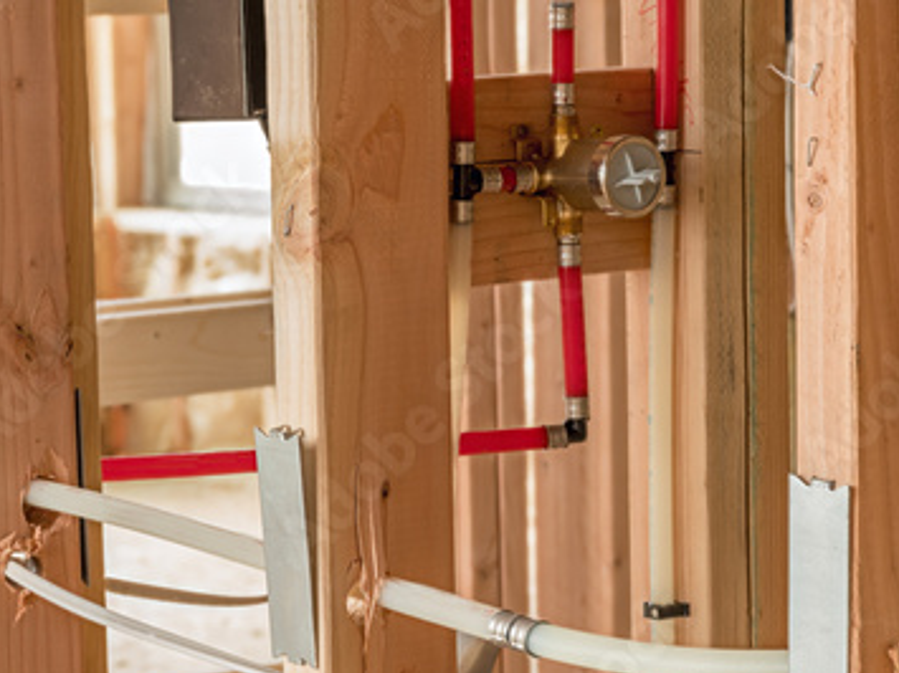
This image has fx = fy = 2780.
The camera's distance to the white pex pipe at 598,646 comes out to 1.47 metres.
